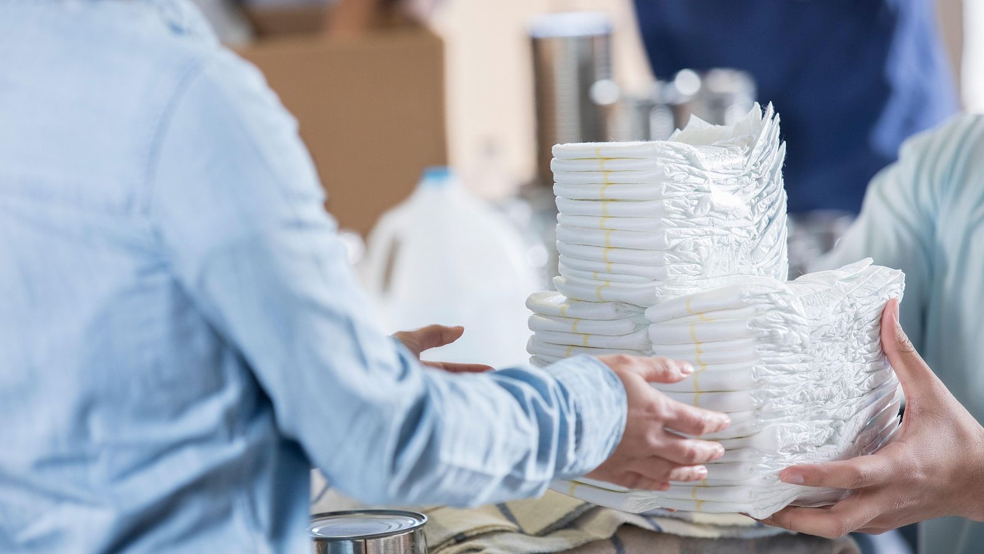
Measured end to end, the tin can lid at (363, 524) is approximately 0.4 feet.
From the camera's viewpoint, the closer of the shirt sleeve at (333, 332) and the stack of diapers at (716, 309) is the shirt sleeve.
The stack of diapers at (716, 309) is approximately 1.2 feet in width.
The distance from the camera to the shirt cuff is 4.2 feet.
